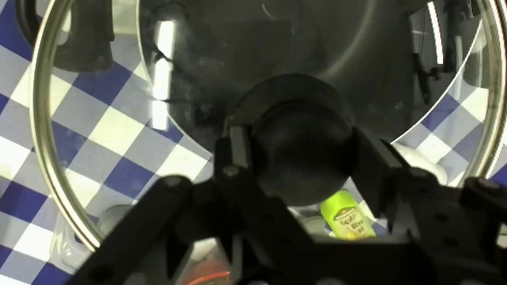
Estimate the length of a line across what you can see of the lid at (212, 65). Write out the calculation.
True span ≈ 23.5 cm
Edges: (32, 97), (501, 15)
Span in pixels = sqrt((501 - 32)^2 + (97 - 15)^2) = 476 px
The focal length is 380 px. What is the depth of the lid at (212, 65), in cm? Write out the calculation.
Distance = focal length * true span / span in pixels = 380 * 23.5 / 476 = 18.8 cm
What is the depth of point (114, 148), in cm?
39.8
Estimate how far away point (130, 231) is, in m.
0.10
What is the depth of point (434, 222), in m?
0.10
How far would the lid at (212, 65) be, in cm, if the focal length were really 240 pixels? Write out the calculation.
Distance = focal length * true span / span in pixels = 240 * 23.5 / 476 = 11.8 cm
